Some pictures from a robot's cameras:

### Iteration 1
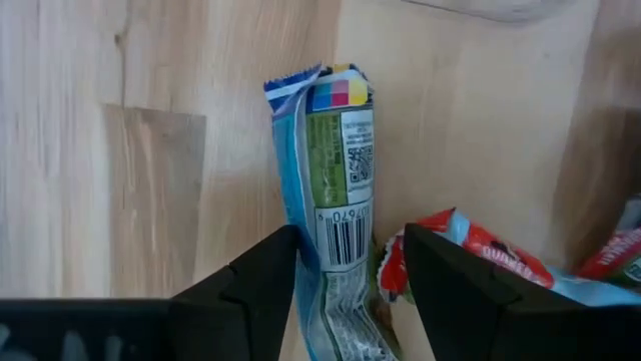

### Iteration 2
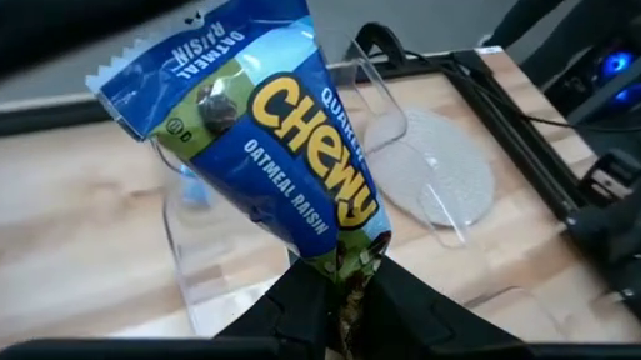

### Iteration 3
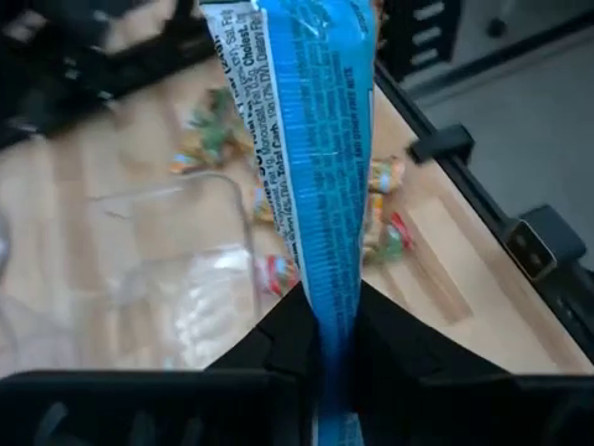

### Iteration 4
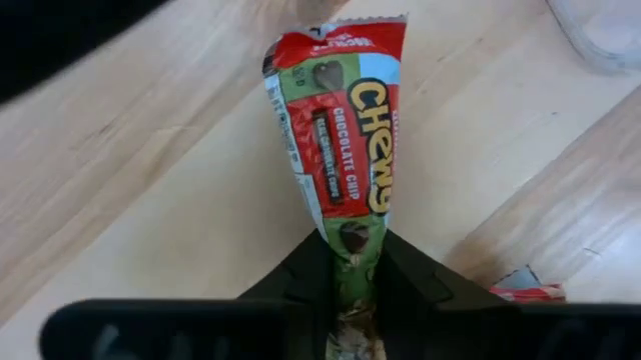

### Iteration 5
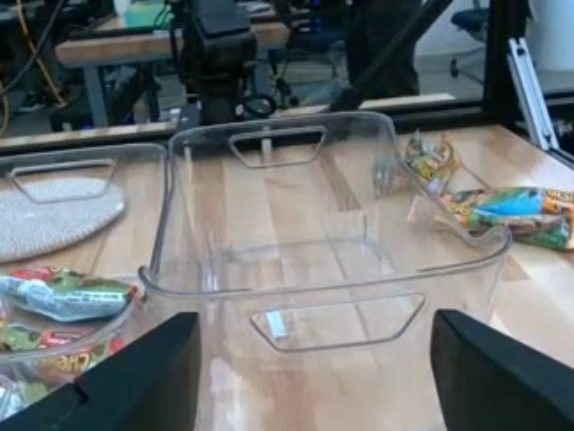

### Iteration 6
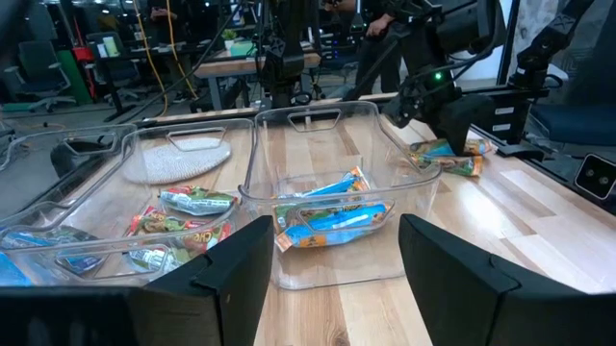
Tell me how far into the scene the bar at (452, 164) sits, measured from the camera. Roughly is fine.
463 millimeters
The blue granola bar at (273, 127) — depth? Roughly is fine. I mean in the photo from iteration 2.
75 millimeters
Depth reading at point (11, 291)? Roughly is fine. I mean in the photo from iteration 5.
406 millimeters
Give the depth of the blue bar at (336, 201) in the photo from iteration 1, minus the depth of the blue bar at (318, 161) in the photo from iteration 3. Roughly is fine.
23 millimeters
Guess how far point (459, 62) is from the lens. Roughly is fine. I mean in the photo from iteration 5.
4934 millimeters
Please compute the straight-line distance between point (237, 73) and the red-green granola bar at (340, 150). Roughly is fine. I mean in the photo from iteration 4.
43 millimeters
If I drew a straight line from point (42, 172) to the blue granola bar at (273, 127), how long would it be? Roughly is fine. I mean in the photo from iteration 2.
415 millimeters
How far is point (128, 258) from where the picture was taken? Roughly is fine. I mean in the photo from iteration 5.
501 millimeters
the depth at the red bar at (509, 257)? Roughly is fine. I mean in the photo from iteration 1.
106 millimeters
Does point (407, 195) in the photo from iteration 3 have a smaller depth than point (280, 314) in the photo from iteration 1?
No
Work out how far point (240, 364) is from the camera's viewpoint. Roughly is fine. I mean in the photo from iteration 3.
61 millimeters
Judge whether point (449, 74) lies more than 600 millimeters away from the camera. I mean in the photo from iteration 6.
No
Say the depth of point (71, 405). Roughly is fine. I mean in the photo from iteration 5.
67 millimeters
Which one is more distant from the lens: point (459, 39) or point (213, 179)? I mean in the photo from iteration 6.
Point (213, 179)
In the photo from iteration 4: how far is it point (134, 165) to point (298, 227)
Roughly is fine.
54 millimeters
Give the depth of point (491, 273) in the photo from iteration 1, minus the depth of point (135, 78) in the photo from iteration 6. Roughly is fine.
-3672 millimeters
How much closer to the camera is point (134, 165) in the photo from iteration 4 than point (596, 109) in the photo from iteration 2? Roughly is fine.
1667 millimeters
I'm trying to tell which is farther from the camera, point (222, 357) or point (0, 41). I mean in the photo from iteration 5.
Point (0, 41)
